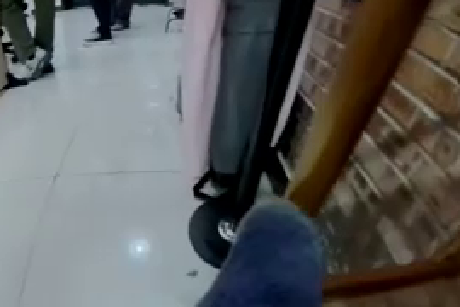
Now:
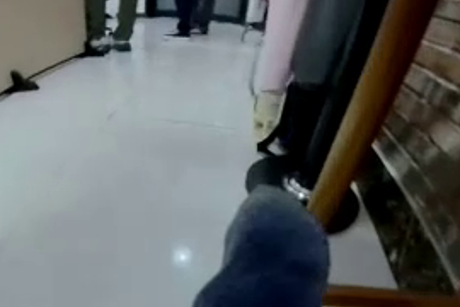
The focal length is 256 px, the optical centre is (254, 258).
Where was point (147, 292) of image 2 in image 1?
out of view
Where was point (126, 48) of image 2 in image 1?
[50, 69]
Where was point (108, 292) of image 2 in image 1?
out of view
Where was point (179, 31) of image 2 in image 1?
[100, 34]
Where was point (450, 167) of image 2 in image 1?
[344, 220]
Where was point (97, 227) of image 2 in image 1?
[86, 305]
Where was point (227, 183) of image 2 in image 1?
[175, 237]
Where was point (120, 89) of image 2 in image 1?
[55, 134]
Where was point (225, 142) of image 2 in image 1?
[166, 189]
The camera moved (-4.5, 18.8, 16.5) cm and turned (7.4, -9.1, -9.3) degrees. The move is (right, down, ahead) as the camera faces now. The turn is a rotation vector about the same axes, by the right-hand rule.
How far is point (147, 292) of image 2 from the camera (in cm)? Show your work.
Match in image 1: out of view, so can't triangulate
Depth ~ 38.5 cm
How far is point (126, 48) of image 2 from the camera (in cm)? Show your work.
Match in image 1: (50, 69)
Lens distortion: too large to triangulate
Depth ~ 143.5 cm
